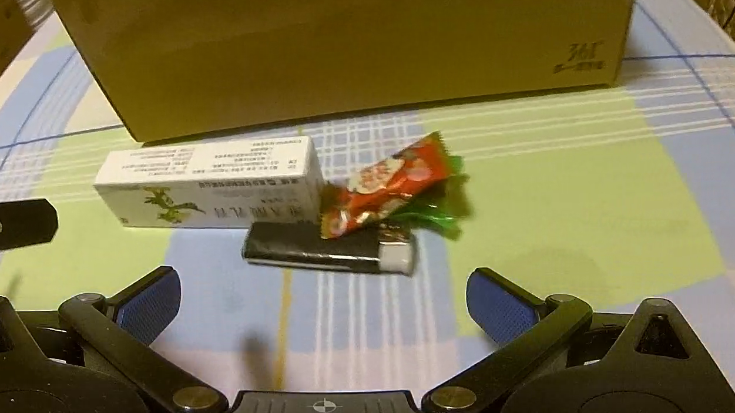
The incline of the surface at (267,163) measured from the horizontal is 1 degree.
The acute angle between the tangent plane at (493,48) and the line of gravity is 2 degrees.
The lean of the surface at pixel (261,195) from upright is 8 degrees.
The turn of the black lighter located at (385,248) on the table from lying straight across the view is 7 degrees.
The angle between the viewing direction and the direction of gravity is 37 degrees.
